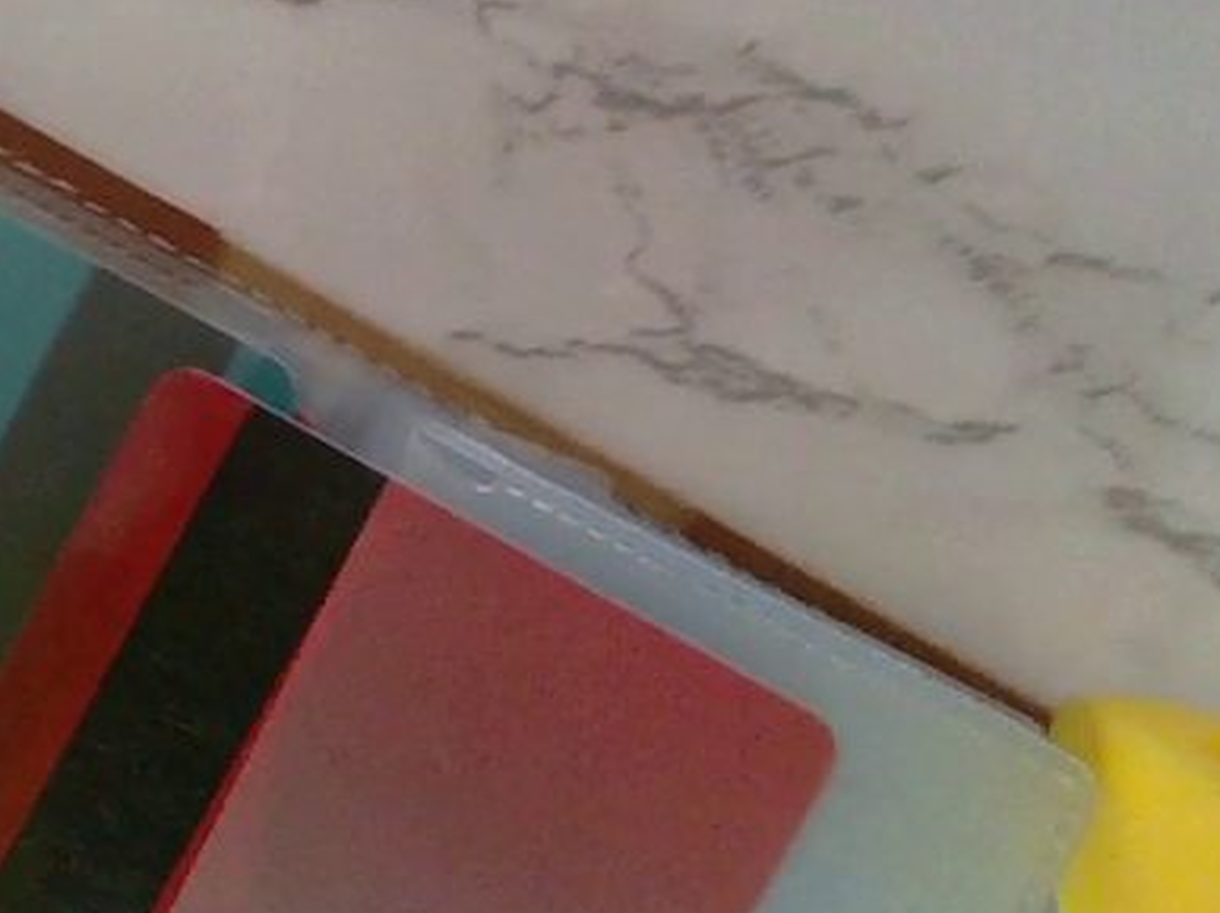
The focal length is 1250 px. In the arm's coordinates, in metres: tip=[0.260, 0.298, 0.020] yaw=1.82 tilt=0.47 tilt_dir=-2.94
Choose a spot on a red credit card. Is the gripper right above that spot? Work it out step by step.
Red credit card: pixel (314, 759)
Going straight down, the gripper lands at: (459, 758)
Gap right in the image ~ -0.010 m
Gap up in the image ~ 0.001 m
Image right, in the arm's axes = (cos(yaw), sin(yaw)) = (cos(1.82), sin(1.82)) = (-0.247, 0.969)
Image up, in the arm's axes = (-sin(yaw), cos(yaw)) = (-0.969, -0.247)
Move = gap right * image right + gap up * image up = -0.010 * (-0.247, 0.969) + 0.001 * (-0.969, -0.247) = (0.002, -0.010) m
Goal = tip + move = (0.260, 0.298) + (0.002, -0.010) = (0.262, 0.288) m
Length of the move = sqrt(0.002**2 + (-0.010)**2) = 0.010 m
Lined up (within 0.02 m)? 0.010 < 0.02, so yes
